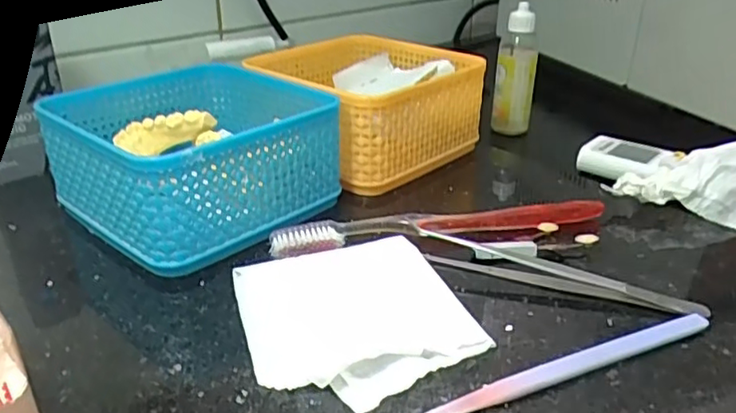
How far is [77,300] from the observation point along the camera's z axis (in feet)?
0.934

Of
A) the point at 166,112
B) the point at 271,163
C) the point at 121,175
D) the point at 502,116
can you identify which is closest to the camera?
the point at 121,175

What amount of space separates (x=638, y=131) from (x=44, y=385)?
0.581m

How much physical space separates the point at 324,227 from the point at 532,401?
0.139m

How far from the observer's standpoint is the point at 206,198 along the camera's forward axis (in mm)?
297

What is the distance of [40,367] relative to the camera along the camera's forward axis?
246 millimetres

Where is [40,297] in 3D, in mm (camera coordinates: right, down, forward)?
(-152, 42, 287)

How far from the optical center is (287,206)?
1.111 feet

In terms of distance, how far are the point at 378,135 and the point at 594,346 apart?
17.2 cm

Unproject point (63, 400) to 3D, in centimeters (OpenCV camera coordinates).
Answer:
(-11.3, 7.2, 23.0)

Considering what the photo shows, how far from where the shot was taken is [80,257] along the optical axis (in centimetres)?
31.9

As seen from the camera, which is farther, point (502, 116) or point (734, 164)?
point (502, 116)

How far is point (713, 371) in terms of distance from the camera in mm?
248

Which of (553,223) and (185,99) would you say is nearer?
(553,223)

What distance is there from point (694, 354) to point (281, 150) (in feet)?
0.699

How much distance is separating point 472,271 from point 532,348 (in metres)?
0.061

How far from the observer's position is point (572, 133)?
61.1 centimetres

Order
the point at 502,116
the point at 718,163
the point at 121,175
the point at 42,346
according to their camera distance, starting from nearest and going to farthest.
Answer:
1. the point at 42,346
2. the point at 121,175
3. the point at 718,163
4. the point at 502,116

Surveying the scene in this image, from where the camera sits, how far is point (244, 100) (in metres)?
0.414

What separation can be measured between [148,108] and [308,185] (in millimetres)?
127

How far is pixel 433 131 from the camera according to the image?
1.322 ft

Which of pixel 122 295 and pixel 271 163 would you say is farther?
pixel 271 163

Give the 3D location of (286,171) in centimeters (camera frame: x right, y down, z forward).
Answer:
(-4.3, -1.9, 32.9)
